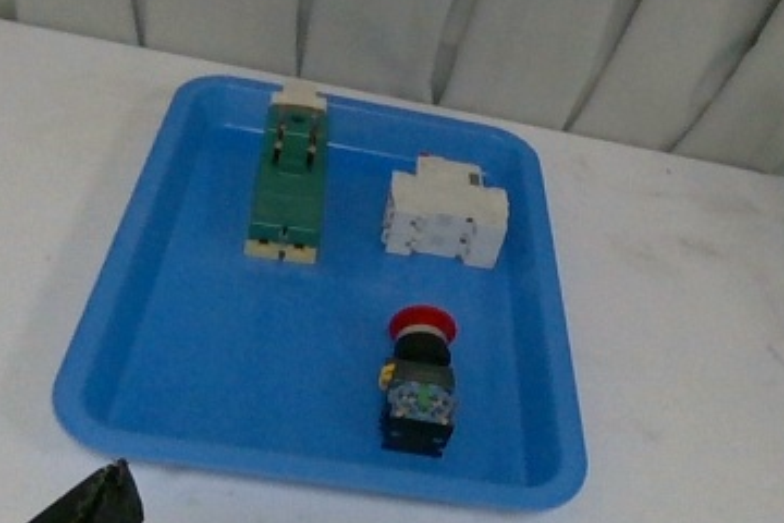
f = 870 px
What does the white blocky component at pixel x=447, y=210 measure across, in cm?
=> ~7.6 cm
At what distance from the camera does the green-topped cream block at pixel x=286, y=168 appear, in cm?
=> ~55.1 cm
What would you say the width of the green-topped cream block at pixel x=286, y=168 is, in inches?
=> ~1.6 in
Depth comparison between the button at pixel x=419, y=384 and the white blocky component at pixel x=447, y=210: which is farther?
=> The white blocky component
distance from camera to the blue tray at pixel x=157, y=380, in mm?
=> ~452 mm
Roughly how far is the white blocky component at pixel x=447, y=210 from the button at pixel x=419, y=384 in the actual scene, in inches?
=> ~5.6 in
